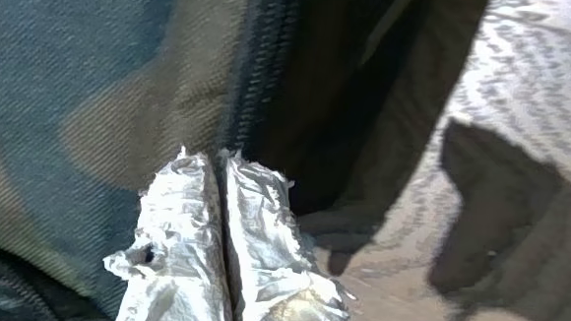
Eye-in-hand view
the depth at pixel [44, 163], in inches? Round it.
I'd say 7 in.
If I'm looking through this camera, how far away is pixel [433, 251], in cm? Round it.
Close to 32 cm.
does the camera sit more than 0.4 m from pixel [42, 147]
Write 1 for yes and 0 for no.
0
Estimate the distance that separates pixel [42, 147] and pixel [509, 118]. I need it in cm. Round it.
Approximately 20 cm.
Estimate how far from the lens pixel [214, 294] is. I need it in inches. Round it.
Looks like 3 in.
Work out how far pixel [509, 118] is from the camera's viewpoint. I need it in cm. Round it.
Maybe 30 cm.
